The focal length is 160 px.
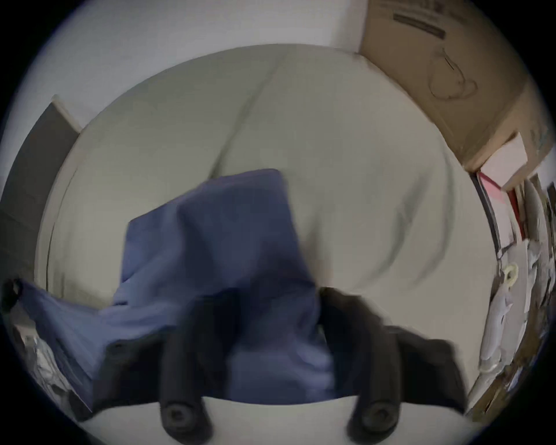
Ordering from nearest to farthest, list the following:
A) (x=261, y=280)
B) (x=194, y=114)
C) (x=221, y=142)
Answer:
(x=261, y=280) < (x=221, y=142) < (x=194, y=114)

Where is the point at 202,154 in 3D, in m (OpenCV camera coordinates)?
(-0.071, -0.065, 0.137)

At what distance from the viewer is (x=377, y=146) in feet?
0.46

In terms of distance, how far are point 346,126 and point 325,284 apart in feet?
0.52

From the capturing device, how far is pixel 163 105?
0.19m

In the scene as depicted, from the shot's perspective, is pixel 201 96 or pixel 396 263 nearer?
pixel 396 263

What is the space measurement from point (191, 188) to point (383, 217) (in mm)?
160

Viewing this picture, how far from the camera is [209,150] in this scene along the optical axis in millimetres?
138

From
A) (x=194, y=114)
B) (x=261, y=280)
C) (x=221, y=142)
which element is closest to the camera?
(x=261, y=280)

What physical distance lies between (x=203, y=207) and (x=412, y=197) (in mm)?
185

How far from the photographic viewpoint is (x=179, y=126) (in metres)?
0.16

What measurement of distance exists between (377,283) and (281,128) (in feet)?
0.53

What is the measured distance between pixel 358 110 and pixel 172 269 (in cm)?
26.1

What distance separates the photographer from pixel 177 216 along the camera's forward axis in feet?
0.36

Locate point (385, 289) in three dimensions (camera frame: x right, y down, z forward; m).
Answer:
(0.078, 0.049, 0.097)

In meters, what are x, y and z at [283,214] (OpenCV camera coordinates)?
(0.004, -0.006, 0.115)

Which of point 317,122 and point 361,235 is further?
point 317,122

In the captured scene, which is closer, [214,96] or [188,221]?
[188,221]

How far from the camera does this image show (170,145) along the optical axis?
0.476 feet

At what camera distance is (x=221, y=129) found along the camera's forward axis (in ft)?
0.48

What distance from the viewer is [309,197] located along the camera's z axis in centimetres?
12.0

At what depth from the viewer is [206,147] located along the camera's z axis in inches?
5.50

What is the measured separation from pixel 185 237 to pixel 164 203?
4.5 centimetres
